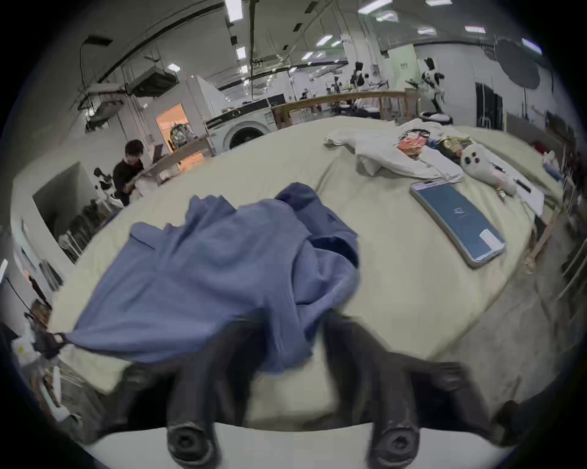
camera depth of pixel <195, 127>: 186.2 in
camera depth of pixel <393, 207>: 8.1 in
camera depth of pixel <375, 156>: 9.9 in
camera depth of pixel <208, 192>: 16.8 in
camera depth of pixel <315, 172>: 12.9 in
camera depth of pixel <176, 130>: 51.5 in
